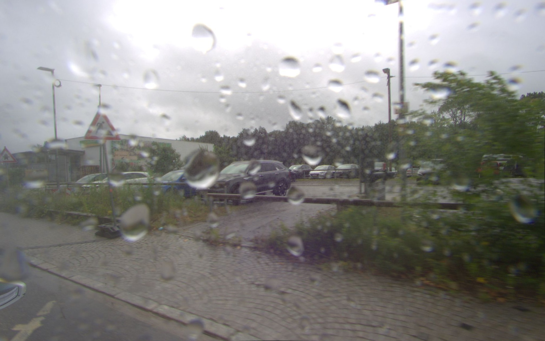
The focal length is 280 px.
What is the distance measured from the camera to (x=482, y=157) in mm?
3781

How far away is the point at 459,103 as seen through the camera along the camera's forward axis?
371 centimetres

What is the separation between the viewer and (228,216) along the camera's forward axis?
8.72m

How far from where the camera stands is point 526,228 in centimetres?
312

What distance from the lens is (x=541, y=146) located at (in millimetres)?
3756

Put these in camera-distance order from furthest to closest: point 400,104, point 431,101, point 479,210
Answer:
1. point 400,104
2. point 431,101
3. point 479,210

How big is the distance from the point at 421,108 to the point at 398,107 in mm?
849

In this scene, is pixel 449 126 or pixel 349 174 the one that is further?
pixel 349 174

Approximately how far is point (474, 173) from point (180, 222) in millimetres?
6713

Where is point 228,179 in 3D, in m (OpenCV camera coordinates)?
(-1.63, 0.14, 10.35)

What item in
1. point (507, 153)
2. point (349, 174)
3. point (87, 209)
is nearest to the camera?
point (507, 153)

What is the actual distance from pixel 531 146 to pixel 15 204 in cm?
1622

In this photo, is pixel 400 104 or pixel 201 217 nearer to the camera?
pixel 400 104

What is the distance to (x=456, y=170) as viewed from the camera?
3.92 m

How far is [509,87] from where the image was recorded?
154 inches

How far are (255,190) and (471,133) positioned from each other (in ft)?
27.5

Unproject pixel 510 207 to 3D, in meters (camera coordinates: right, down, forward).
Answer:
(2.59, 0.33, 3.03)

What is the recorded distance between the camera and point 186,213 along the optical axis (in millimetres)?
8605

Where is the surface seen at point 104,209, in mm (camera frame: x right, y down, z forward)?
(-4999, 966, 8293)

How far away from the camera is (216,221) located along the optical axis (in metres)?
7.96

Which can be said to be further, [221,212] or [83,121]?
[221,212]

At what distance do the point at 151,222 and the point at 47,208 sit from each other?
16.9 ft

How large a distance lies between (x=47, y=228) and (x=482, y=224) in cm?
1022
